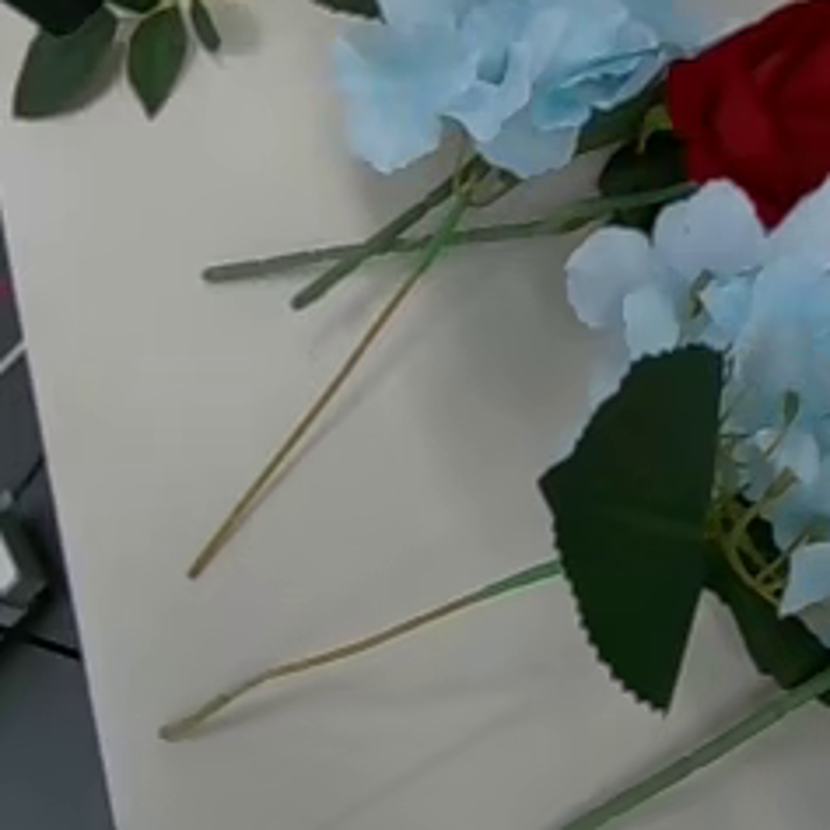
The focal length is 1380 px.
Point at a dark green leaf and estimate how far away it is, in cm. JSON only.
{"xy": [628, 523], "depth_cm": 31.0}
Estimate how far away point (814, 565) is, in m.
0.34
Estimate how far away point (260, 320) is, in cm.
54.9
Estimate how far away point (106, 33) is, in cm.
66.1
